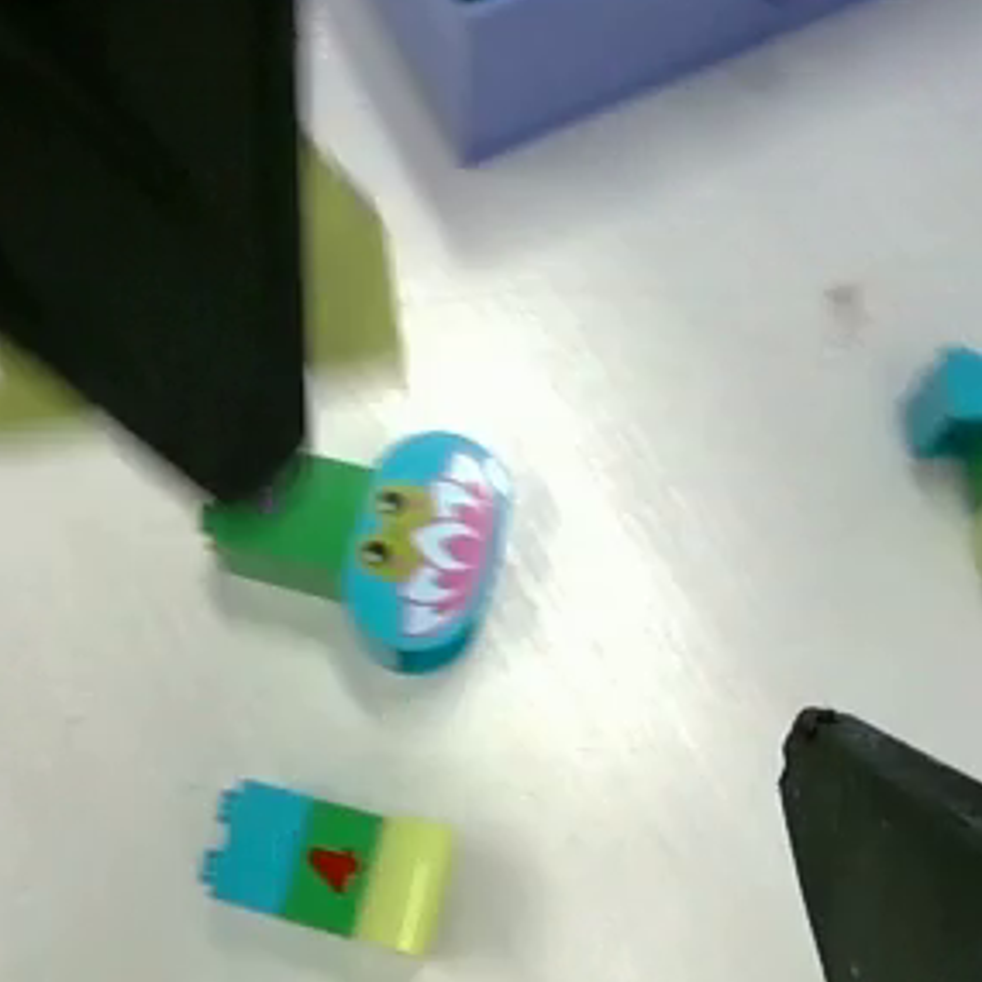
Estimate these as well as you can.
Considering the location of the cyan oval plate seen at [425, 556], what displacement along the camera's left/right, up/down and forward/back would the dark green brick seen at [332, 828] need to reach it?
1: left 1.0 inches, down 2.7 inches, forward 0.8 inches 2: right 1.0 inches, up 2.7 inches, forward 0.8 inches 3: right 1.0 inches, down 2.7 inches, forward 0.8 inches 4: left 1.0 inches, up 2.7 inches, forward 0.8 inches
2: right 1.0 inches, up 2.7 inches, forward 0.8 inches
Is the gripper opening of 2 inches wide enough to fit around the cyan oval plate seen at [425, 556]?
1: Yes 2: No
1: Yes
